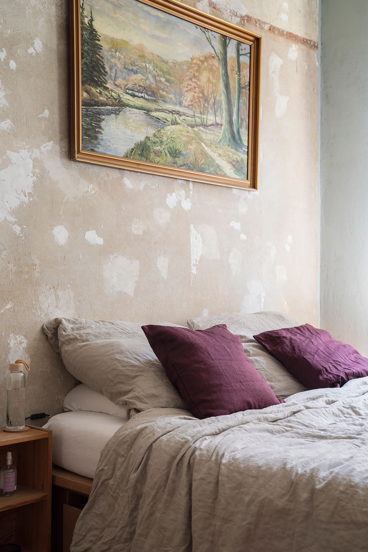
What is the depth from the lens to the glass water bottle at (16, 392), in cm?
189.2
